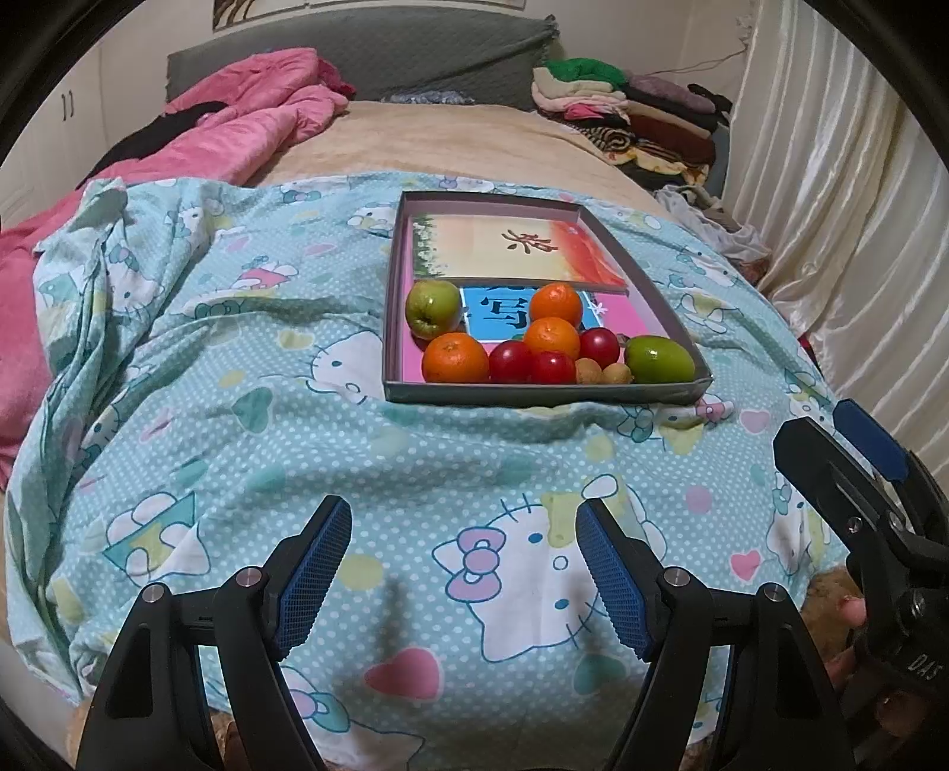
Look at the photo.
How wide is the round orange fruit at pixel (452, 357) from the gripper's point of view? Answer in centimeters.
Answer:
3.7 cm
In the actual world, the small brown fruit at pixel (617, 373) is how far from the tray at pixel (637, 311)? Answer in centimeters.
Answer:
12.2 cm
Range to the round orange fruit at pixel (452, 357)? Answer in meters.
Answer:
0.201 m
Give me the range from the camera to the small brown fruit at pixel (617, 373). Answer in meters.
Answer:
0.223 m
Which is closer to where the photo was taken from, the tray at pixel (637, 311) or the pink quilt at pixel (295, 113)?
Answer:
the tray
